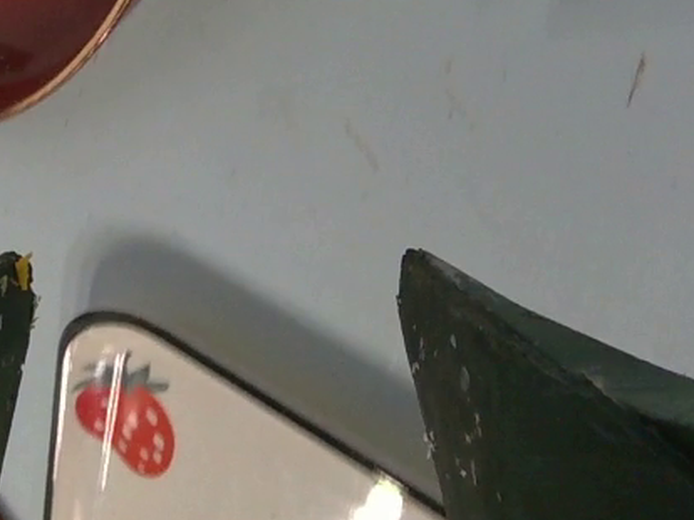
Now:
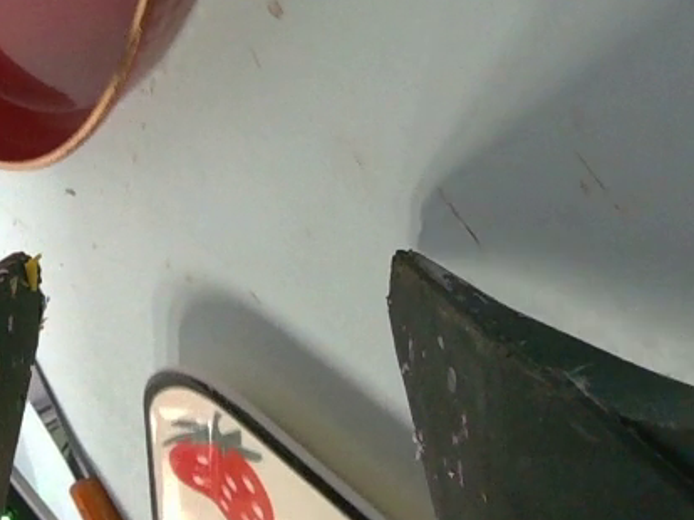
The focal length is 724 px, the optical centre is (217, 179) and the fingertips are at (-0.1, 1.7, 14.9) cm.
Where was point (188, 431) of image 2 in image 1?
[93, 376]
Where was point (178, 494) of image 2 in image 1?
[76, 442]
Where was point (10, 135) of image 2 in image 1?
out of view
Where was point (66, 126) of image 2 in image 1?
out of view
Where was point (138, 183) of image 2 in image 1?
[67, 146]
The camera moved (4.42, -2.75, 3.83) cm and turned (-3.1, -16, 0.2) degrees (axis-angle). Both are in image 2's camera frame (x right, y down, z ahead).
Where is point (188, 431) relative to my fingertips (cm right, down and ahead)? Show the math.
Match in image 1: (93, 376)
Lens distortion: small
With the camera's turn undone = (93, 376) rotated by (3.1, 16, -0.2) degrees = (298, 333)
Parallax in x = 298 - 188 = 110 px
Pixels from centre = 298 - 217 = 81 px
Depth = (focal length · move right - pixels from centre · move ahead) / parallax = (724 · 4.42 - 81 · 3.83) / 110 = (3200.08 - 310.23) / 110 = 2889.85 / 110 = 26.3 cm
Right of the camera = (x - centre x) · depth / focal length = (188 - 217) · 26.3 / 724 = -1.1 cm
Down from the camera = (y - centre y) · depth / focal length = (431 - 179) · 26.3 / 724 = 9.2 cm
Offset = (right, down, depth) - fingertips = (-1.1, 9.2, 26.3) - (-0.1, 1.7, 14.9) = (-1.0, 7.5, 11.4) cm
If I closed now, would that point be between the fingertips? no
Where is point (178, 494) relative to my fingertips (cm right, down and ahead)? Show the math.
Match in image 1: (76, 442)
Lens distortion: small
With the camera's turn undone = (76, 442) rotated by (3.1, 16, -0.2) degrees = (282, 395)
Parallax in x = 282 - 178 = 104 px
Pixels from centre = 282 - 217 = 65 px
Depth = (focal length · move right - pixels from centre · move ahead) / parallax = (724 · 4.42 - 65 · 3.83) / 104 = (3200.08 - 248.95) / 104 = 2951.13 / 104 = 28.4 cm
Right of the camera = (x - centre x) · depth / focal length = (178 - 217) · 28.4 / 724 = -1.5 cm
Down from the camera = (y - centre y) · depth / focal length = (494 - 179) · 28.4 / 724 = 12.4 cm
Offset = (right, down, depth) - fingertips = (-1.5, 12.4, 28.4) - (-0.1, 1.7, 14.9) = (-1.4, 10.7, 13.5) cm
If I closed now, would that point be between the fingertips? no
